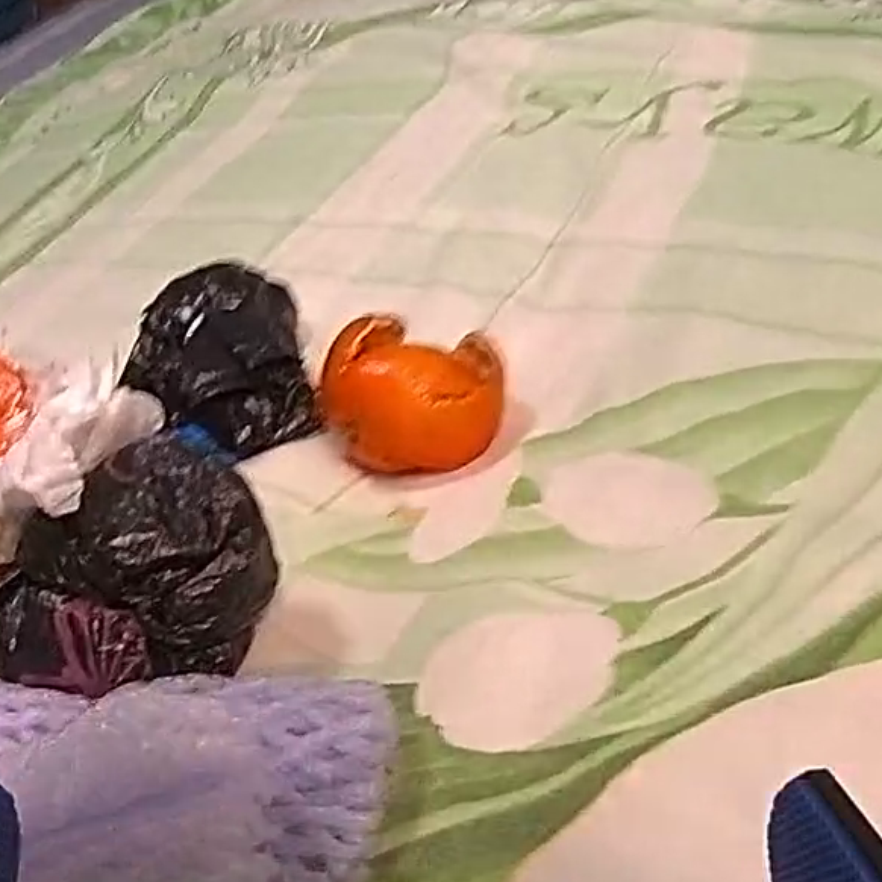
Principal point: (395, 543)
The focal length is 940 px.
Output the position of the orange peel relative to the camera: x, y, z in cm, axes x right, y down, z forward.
(0.6, -3.7, 29.0)

